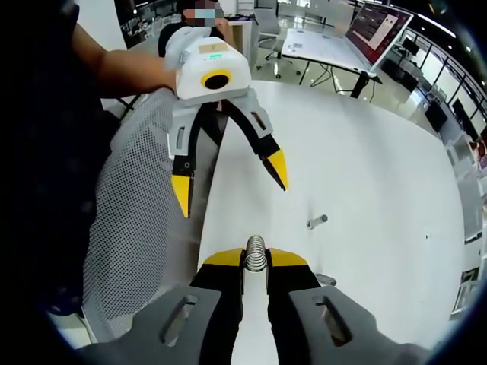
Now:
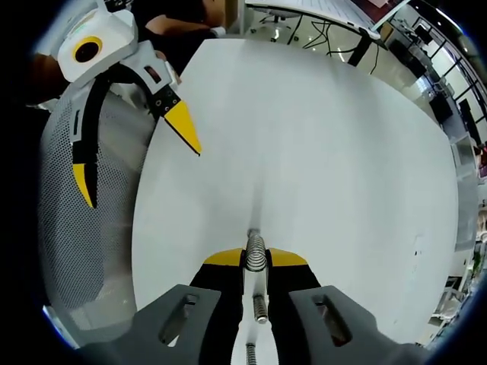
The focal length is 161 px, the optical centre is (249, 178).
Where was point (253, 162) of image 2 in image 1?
[303, 176]
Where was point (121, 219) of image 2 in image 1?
[187, 227]
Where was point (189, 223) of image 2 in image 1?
[260, 223]
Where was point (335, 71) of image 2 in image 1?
[344, 106]
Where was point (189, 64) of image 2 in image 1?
hidden
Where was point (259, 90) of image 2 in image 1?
[296, 125]
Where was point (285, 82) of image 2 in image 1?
[312, 119]
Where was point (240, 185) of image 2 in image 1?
[296, 193]
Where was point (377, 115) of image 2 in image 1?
[378, 137]
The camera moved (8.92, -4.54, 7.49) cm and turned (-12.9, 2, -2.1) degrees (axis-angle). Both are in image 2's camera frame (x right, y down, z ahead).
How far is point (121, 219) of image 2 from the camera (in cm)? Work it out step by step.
Same point in image 1: (187, 227)
Lens distortion: too large to triangulate
Depth by eye ≈ 19.8 cm
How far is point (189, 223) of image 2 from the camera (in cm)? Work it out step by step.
Same point in image 1: (260, 223)
Lens distortion: too large to triangulate
Depth by eye ≈ 20.0 cm
